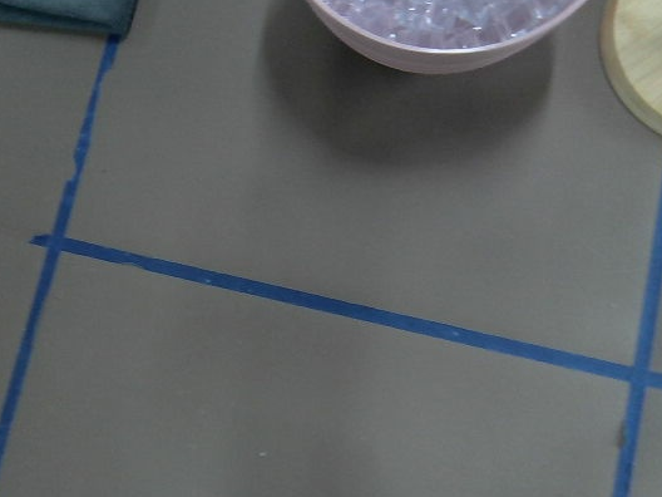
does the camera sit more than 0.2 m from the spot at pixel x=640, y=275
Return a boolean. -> True
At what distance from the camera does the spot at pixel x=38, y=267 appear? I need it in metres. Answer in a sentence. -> The depth is 0.402 m.
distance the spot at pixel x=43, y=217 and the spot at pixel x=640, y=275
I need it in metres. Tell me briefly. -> Close to 0.410 m.
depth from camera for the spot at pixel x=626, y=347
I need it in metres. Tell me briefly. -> Somewhere near 0.378 m.
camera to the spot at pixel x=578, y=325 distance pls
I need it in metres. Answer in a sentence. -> Its depth is about 0.382 m.
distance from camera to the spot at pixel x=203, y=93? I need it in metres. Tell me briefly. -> Close to 0.418 m.
